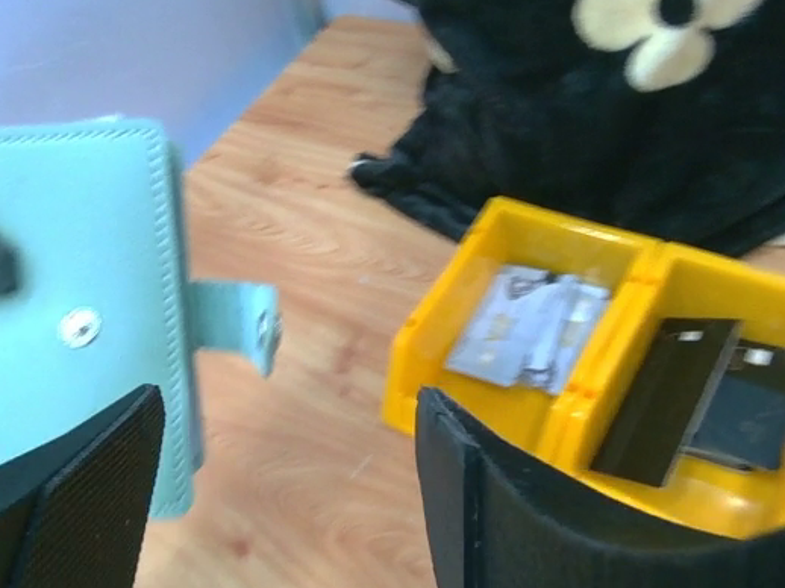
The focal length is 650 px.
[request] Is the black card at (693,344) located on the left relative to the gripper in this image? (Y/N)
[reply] N.
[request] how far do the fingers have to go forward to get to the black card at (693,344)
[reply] 7.0 in.
